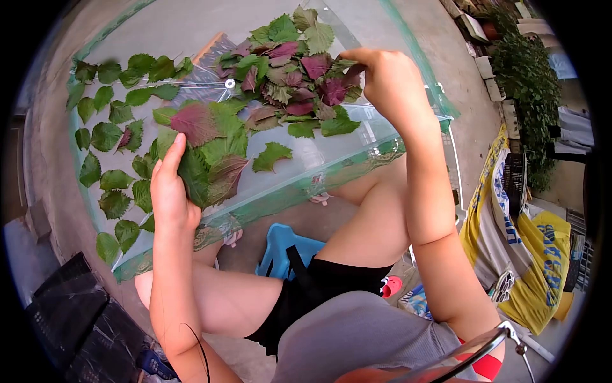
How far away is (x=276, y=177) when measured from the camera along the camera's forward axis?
26.7 centimetres

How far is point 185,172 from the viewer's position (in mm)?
212

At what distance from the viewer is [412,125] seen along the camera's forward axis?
172 millimetres

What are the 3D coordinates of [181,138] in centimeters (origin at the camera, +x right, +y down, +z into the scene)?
(-13.8, -6.5, 18.6)

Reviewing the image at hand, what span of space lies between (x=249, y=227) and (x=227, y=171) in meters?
0.576

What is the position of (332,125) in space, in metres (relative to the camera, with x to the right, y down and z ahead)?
(0.052, -0.120, 0.321)

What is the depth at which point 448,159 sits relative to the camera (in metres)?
0.623

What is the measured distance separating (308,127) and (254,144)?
0.104m

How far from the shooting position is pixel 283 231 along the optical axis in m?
0.739

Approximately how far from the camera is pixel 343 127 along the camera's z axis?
31.6 centimetres

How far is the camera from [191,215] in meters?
0.201

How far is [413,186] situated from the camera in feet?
0.772

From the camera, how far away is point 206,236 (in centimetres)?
25.3

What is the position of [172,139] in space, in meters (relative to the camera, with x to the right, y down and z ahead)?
(-0.156, -0.066, 0.190)

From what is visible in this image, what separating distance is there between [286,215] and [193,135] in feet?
2.022

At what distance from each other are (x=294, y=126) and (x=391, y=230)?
0.879 ft

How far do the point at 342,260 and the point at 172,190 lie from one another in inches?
14.44

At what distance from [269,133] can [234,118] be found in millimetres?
152
